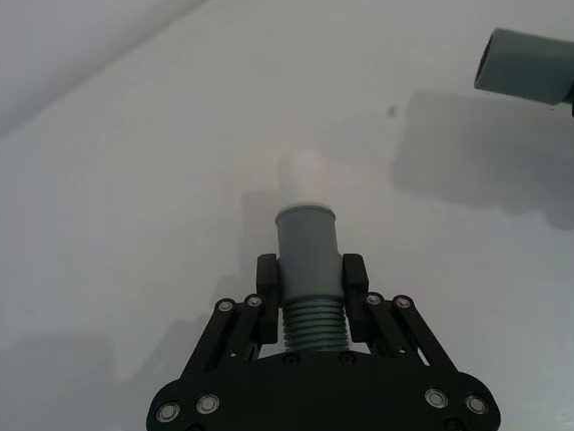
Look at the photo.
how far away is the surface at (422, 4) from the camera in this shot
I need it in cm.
28.1
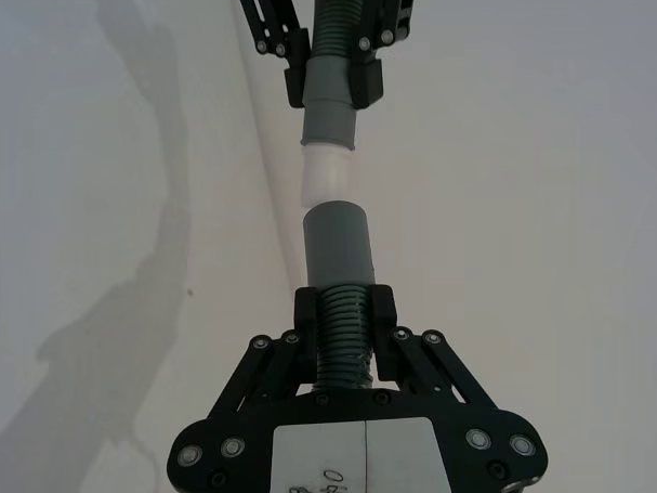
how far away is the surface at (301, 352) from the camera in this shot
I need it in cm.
15.1
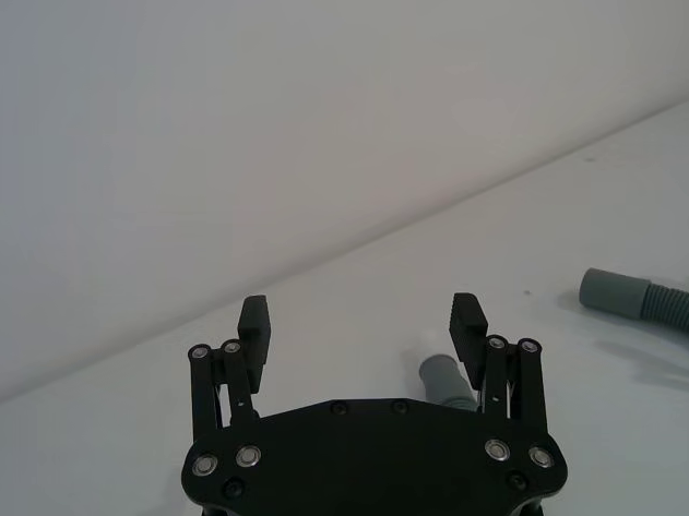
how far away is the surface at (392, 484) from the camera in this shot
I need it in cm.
8.8
